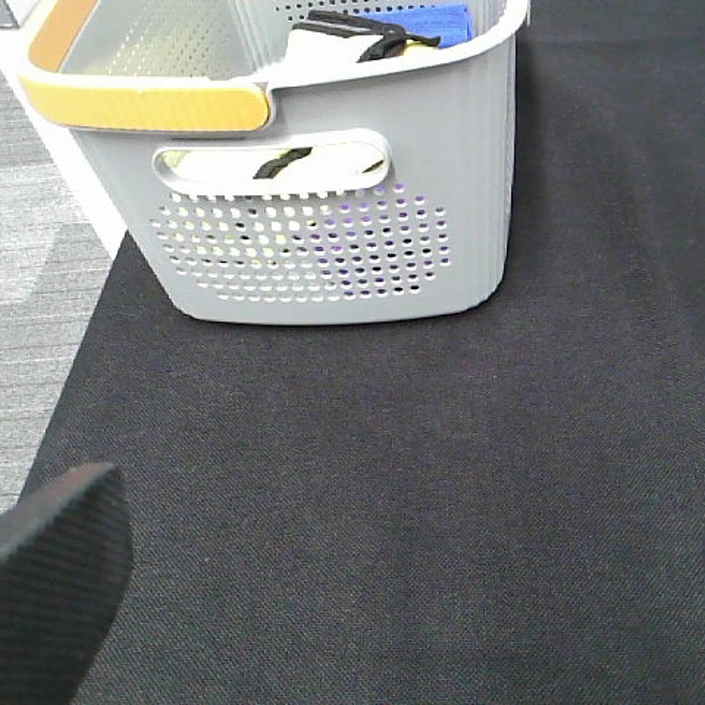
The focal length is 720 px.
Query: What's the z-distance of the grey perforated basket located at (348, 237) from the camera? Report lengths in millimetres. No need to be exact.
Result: ~403 mm
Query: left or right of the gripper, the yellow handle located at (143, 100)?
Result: left
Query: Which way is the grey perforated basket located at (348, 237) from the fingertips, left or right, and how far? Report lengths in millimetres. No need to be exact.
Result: 34 mm left
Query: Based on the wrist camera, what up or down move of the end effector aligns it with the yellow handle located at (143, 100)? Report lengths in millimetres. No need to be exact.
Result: 48 mm up
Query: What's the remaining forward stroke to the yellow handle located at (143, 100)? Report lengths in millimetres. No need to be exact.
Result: ~245 mm
